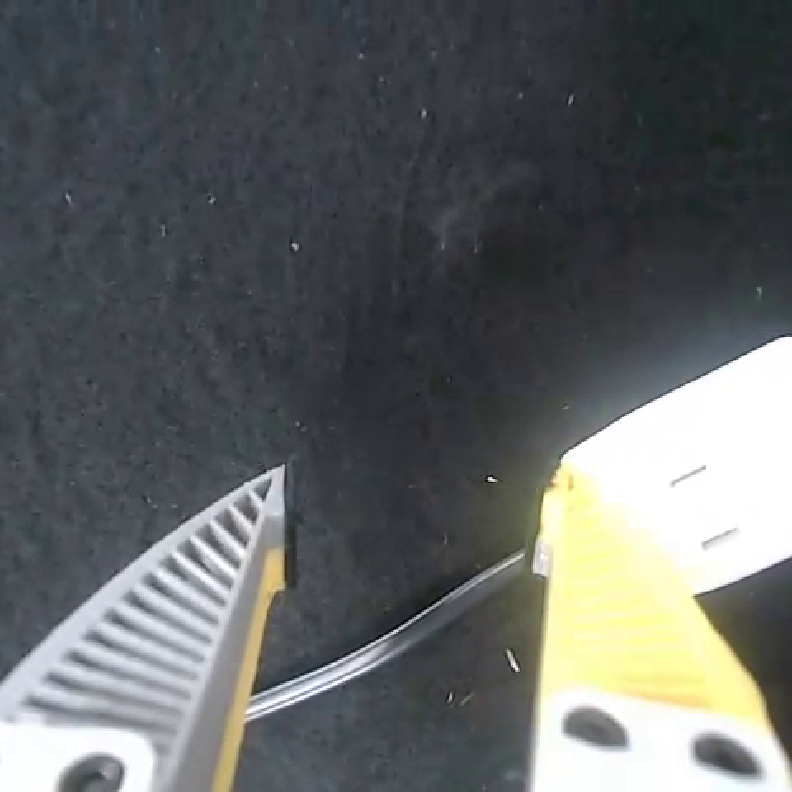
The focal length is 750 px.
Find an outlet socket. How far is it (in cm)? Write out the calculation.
Pixel: (753, 454)
Opposite edges: (695, 379), (785, 559)
Apparent size = sqrt((785 - 695)**2 + (559 - 379)**2) = 201 px
Actual size ~ 3.2 cm
Depth = focal length * actual size / apparent size = 750 * 3.2 / 201 = 11.9 cm
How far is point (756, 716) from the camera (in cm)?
7.8
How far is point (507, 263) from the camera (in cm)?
14.1
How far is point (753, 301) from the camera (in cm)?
14.0
